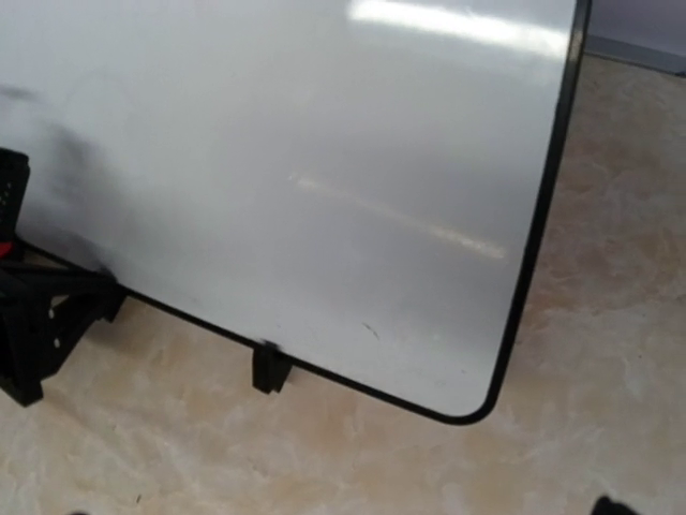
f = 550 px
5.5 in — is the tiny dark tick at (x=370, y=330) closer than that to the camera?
no
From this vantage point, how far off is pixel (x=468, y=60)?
roughly 9.0 in
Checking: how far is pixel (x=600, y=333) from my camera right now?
roughly 13.2 in
